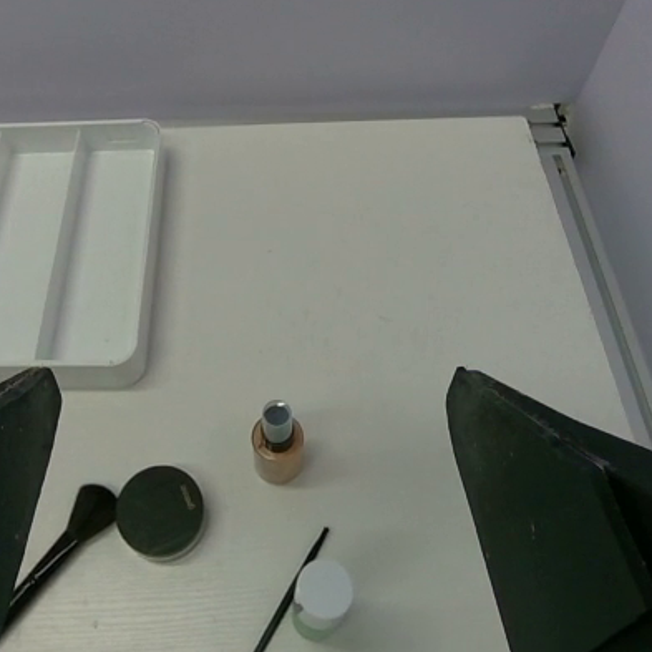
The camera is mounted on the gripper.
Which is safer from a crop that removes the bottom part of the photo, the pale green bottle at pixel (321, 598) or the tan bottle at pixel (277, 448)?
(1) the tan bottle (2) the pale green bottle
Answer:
1
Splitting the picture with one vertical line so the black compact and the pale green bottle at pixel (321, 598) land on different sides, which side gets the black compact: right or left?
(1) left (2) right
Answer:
1
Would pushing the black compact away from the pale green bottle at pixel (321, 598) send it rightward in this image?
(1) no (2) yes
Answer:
1
